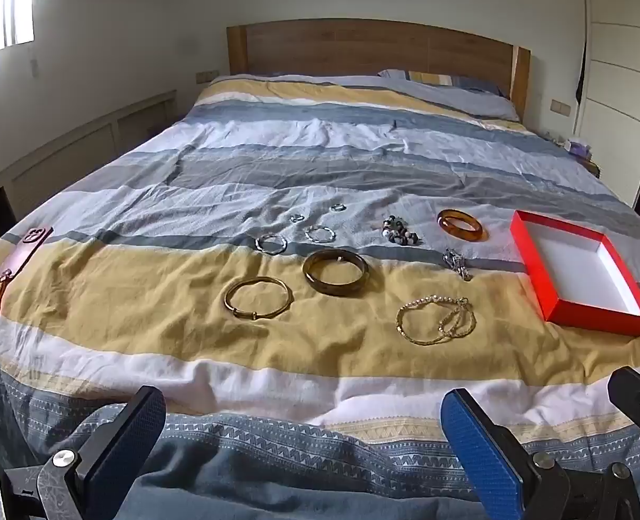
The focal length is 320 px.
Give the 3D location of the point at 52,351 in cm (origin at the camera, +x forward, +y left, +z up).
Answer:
(26.1, 29.8, -9.4)

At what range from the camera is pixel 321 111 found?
120.5 centimetres

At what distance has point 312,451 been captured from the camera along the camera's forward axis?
194 mm

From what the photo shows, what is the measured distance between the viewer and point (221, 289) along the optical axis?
35.2cm

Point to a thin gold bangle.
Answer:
(258, 298)

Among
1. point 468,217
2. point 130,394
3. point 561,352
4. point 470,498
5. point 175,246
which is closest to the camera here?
point 470,498

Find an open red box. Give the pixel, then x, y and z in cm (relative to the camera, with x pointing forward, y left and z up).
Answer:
(581, 274), at (39.2, -41.5, -0.9)

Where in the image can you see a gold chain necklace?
(436, 319)

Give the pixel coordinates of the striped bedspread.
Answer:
(139, 316)

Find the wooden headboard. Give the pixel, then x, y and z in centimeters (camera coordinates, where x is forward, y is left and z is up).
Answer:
(376, 45), at (161.3, -34.5, 128.8)

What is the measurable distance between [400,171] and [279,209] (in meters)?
0.301

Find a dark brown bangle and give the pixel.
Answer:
(336, 271)

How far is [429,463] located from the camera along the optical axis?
0.615ft

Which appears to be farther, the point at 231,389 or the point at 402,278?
the point at 402,278

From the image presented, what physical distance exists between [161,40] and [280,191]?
6.386ft

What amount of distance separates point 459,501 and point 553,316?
249mm

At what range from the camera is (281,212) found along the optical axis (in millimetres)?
495

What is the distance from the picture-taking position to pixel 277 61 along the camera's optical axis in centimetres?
173.8

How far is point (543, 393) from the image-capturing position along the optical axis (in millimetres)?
246

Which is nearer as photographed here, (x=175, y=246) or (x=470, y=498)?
(x=470, y=498)

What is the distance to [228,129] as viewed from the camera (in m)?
0.971

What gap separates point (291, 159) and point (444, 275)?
0.453 meters

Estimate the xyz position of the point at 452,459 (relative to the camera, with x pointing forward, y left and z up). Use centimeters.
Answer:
(19.1, -10.0, -14.2)
